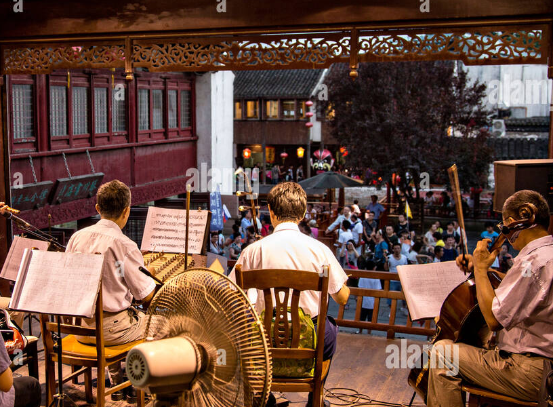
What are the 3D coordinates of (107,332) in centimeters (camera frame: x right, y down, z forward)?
(-113, 86, 442)

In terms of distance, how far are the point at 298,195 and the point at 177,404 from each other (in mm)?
2160

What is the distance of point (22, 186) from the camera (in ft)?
40.7

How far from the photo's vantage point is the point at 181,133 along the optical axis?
1975cm

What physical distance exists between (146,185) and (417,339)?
10076 millimetres

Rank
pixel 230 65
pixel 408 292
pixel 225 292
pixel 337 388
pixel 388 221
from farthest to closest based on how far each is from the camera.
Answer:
pixel 388 221 > pixel 230 65 > pixel 337 388 > pixel 408 292 > pixel 225 292

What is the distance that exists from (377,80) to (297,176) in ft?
40.9

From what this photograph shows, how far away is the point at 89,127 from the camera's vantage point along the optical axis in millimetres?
15329

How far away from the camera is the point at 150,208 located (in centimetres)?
526

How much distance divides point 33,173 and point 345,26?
9.09 metres

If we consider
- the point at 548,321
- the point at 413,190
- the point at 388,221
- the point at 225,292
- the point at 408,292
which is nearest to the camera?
the point at 225,292

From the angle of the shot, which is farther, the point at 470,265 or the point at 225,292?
the point at 470,265

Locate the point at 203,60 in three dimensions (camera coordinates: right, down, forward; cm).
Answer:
(-70, -138, 646)

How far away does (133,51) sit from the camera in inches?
258

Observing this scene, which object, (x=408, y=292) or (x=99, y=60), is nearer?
(x=408, y=292)

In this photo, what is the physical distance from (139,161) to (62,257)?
14.0m

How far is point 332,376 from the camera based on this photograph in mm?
5598

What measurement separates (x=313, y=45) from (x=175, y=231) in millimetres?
2372

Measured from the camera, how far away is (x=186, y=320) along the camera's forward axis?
96.6 inches

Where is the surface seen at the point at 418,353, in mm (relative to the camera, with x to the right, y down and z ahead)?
(950, 1006, 4617)

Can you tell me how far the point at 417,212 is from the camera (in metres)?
23.1

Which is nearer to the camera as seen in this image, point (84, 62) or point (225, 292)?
point (225, 292)

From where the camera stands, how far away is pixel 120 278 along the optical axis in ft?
14.6
